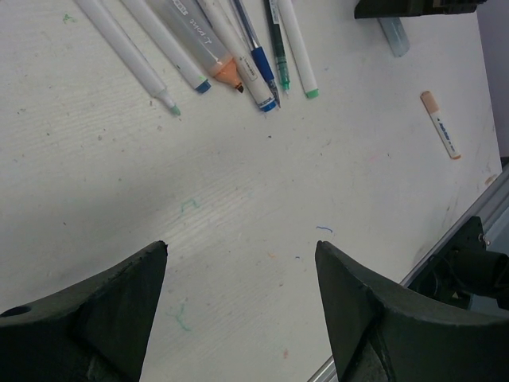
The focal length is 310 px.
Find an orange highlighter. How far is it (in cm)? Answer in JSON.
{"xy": [180, 15], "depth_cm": 22.3}
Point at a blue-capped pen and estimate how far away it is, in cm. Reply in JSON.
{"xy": [260, 60], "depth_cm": 26.6}
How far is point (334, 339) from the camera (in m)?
0.116
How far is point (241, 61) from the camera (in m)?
0.252
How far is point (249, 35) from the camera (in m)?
0.263
